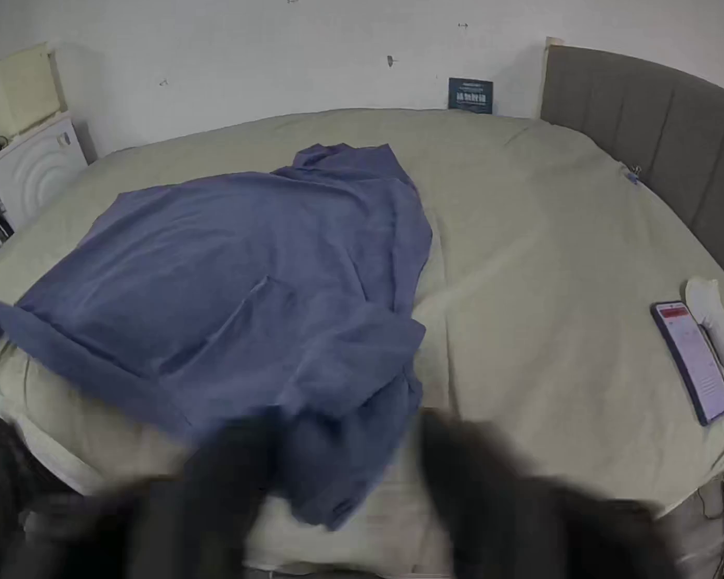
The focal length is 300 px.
For this image, determine the depth of pixel (552, 177). Answer: Roughly 429 millimeters
Which of pixel (541, 373) or pixel (433, 270) is the shorter distance from the camera? Answer: Pixel (541, 373)
Find the depth of pixel (502, 279). Answer: Roughly 286 millimeters
At what distance from the camera does pixel (434, 196) appear? Answer: Roughly 405 millimeters
I want to know how far pixel (138, 132) is from the camera. Answer: Roughly 1033 millimeters
distance camera pixel (242, 52) Answer: Roughly 830 millimeters
